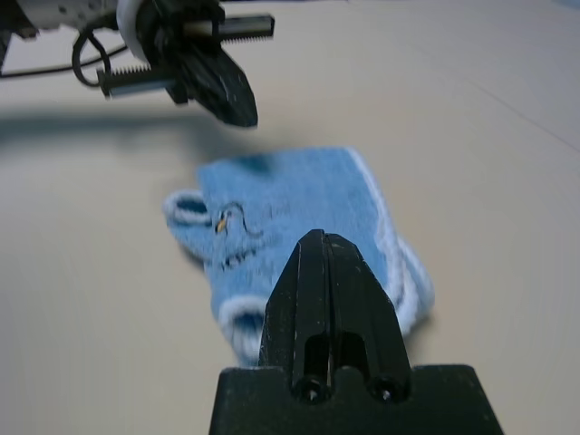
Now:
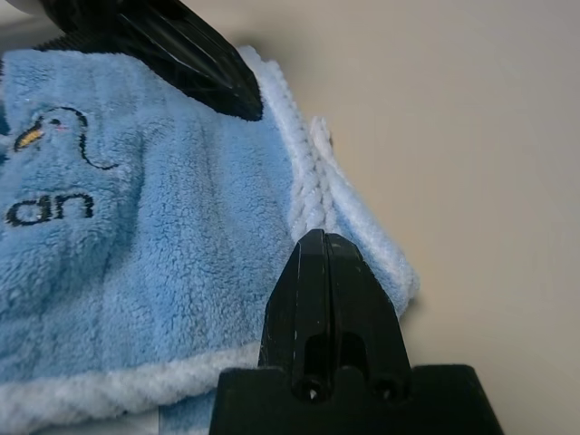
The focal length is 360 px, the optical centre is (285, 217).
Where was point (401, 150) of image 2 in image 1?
[436, 242]
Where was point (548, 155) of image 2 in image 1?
[529, 260]
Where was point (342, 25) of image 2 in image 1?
[401, 155]
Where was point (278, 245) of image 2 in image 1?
hidden
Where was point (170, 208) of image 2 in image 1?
hidden
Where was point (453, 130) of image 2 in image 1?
[470, 235]
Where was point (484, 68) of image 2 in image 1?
[493, 197]
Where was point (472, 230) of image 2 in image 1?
[477, 296]
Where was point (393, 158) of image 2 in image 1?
[431, 246]
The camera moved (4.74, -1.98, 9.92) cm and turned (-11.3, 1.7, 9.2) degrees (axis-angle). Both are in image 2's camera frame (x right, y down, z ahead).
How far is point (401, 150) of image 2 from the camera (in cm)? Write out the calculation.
Same point in image 1: (436, 242)
Lens distortion: small
Corrected for the turn = (436, 242) rotated by (11.3, -1.7, -9.2) degrees = (422, 147)
Parallax in x = 422 - 401 = 21 px
Pixels from centre = 422 - 285 = 137 px
Depth = (focal length · move right - pixels from centre · move ahead) / parallax = (360 · 4.74 - 137 · 9.92) / 21 = (1706.4 - 1359.04) / 21 = 347.36 / 21 = 16.5 cm
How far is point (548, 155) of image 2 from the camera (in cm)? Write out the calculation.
Same point in image 1: (529, 260)
Lens distortion: small
Corrected for the turn = (529, 260) rotated by (11.3, -1.7, -9.2) degrees = (513, 151)
Parallax in x = 513 - 548 = -35 px
Pixels from centre = 513 - 285 = 228 px
Depth = (focal length · move right - pixels from centre · move ahead) / parallax = (360 · 4.74 - 228 · 9.92) / (-35) = (1706.4 - 2261.76) / (-35) = -555.36 / (-35) = 15.9 cm
